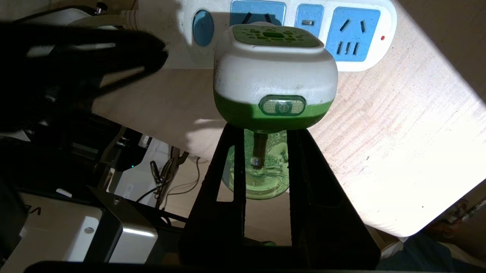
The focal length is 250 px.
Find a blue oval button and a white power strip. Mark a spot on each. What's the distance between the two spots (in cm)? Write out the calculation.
Blue oval button: at (203, 25), depth: about 15.7 cm
White power strip: at (162, 17), depth: about 15.3 cm
Difference in the image plane: about 2.5 cm
Depth difference = 15.7 - 15.3 = 0.4 cm
Straight-line distance = sqrt(difference in the image plane^2 + depth difference^2) = sqrt(2.5^2 + 0.4^2) = 2.5 cm
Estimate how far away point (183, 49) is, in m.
0.165
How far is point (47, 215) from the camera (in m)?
0.307
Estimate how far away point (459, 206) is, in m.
1.622
